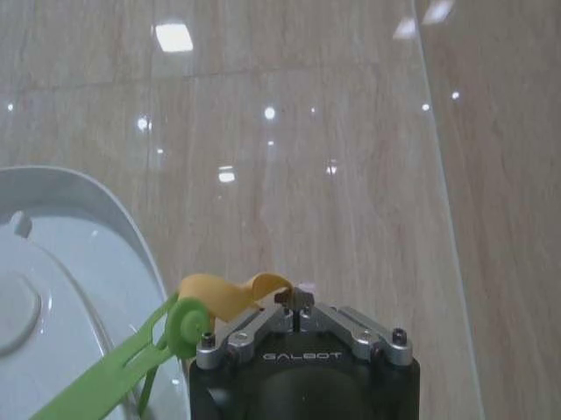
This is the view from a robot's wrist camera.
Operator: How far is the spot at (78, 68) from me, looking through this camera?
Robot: 0.730 m.
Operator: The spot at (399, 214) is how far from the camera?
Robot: 0.650 m.
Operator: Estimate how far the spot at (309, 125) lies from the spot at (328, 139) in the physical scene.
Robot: 0.051 m.
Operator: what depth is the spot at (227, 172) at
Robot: 0.669 m.
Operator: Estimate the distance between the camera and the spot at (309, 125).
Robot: 0.689 m.
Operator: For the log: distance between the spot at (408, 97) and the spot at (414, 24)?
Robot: 0.161 m.
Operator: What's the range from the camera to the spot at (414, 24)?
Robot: 0.732 m.
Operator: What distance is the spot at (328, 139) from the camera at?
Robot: 0.683 m.
